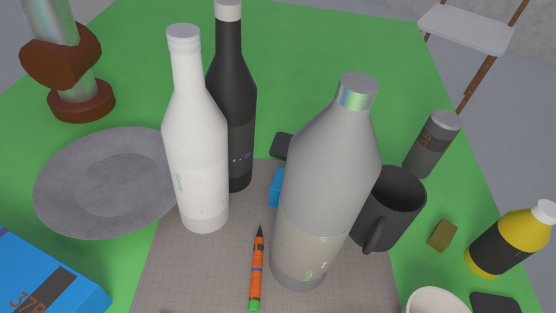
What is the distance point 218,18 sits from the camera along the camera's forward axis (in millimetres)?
345

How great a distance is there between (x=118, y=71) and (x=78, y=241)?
44.2cm

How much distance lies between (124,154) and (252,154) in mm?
241

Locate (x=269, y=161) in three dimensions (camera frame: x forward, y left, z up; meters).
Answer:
(0.593, 0.016, -0.010)

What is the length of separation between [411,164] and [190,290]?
1.425 feet

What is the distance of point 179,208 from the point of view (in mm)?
455

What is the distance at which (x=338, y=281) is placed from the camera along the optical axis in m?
0.45

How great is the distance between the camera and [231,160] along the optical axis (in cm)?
47.5

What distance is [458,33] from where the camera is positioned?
5.240ft

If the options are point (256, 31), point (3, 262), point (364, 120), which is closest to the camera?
point (364, 120)

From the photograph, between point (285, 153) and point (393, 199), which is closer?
point (393, 199)

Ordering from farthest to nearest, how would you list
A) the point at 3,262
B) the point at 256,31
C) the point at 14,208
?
the point at 256,31 > the point at 14,208 > the point at 3,262

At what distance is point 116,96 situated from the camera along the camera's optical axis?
0.68 m

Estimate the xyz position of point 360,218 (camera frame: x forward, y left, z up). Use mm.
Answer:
(463, -121, -91)

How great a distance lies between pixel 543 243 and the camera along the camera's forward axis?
403 mm

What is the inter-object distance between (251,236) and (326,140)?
0.910 ft

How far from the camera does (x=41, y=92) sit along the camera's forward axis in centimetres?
66.4

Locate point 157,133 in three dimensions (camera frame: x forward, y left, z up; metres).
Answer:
(0.582, 0.222, 0.042)

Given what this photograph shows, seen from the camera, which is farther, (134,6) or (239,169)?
(134,6)

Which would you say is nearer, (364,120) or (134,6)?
(364,120)

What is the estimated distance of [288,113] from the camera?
699 mm

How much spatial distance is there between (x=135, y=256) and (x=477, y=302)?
487 mm

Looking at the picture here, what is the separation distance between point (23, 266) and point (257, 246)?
281 millimetres
